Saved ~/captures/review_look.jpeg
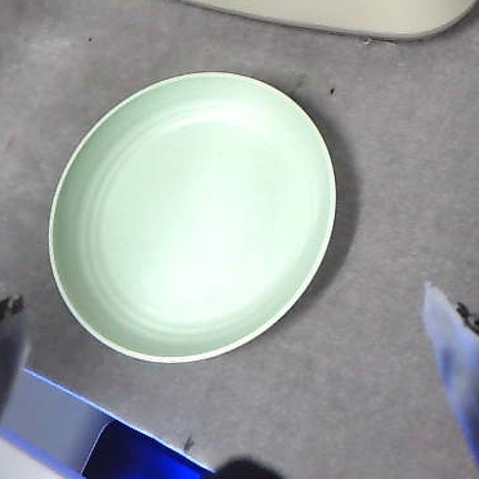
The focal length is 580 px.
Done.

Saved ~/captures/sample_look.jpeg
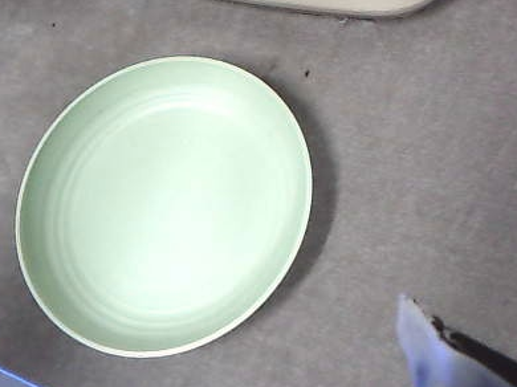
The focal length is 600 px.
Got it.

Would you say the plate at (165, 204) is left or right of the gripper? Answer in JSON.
{"answer": "left"}
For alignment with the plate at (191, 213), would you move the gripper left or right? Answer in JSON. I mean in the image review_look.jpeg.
{"answer": "left"}
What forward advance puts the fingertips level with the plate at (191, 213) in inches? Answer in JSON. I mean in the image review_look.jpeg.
{"answer_in": 10}
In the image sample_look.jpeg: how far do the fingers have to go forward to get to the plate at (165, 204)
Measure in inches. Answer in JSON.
{"answer_in": 10}
